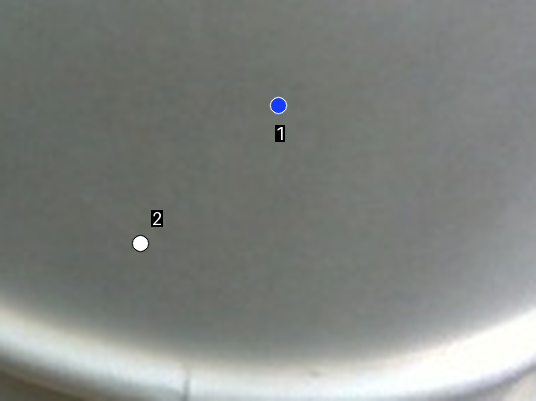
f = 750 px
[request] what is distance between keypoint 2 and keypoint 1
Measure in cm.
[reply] about 1.2 cm
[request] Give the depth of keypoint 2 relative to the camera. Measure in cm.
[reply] about 4.7 cm
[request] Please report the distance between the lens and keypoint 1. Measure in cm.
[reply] about 4.4 cm
